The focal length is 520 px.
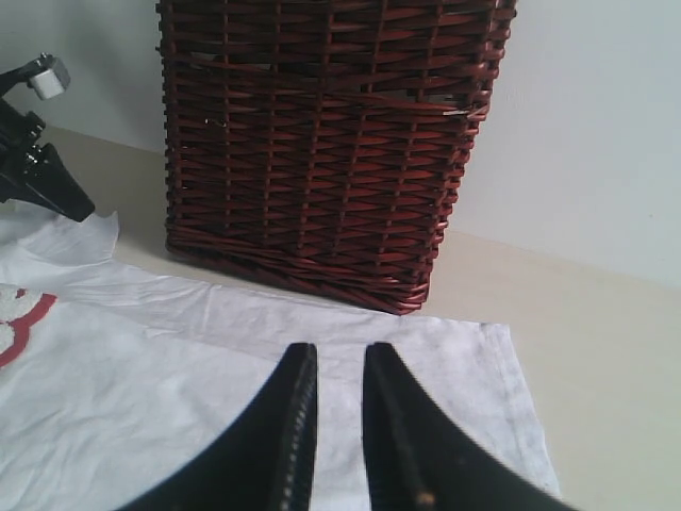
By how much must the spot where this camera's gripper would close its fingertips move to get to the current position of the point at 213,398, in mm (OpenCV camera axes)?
(-90, 86, 261)

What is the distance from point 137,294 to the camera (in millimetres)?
481

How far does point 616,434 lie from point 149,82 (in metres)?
0.69

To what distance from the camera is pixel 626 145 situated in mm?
572

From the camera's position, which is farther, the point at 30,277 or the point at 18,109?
the point at 18,109

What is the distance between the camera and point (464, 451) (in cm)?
7.5

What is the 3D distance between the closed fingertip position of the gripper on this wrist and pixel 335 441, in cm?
26.0

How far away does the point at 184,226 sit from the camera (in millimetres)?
529

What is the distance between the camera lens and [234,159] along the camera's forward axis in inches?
18.78

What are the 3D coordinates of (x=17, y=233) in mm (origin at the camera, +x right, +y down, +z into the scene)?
(-331, -1, 545)

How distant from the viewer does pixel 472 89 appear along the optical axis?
406 mm

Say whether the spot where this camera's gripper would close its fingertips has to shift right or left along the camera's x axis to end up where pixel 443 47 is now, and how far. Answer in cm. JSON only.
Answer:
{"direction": "right", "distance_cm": 7.8}

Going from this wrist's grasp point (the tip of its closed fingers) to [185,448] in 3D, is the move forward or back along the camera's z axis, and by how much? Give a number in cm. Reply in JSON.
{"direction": "forward", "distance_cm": 22.1}

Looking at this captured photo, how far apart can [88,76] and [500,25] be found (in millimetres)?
632

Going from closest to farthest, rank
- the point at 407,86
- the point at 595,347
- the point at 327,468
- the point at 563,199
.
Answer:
the point at 327,468 → the point at 407,86 → the point at 595,347 → the point at 563,199

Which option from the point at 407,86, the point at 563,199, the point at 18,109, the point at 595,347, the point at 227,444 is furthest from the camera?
the point at 18,109

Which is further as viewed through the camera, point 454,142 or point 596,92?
point 596,92

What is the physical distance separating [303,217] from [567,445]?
11.00 inches

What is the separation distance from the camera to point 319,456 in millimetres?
346

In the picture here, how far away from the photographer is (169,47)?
444 mm

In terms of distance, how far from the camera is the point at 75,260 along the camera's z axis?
1.707 feet

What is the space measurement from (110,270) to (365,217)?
0.830 ft

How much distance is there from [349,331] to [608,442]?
0.22m

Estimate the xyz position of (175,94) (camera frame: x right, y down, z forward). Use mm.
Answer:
(-143, -123, 463)

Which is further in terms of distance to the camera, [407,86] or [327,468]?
[407,86]

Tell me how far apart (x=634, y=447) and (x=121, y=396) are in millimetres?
373

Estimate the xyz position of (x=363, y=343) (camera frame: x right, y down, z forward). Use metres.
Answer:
(0.022, 0.095, 0.461)
